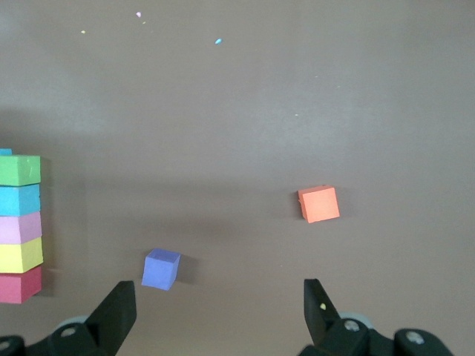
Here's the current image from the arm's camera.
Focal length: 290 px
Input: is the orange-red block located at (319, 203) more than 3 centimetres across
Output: yes
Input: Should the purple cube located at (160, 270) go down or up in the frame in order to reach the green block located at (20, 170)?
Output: up
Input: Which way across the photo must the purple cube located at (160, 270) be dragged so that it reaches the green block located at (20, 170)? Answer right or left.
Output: left
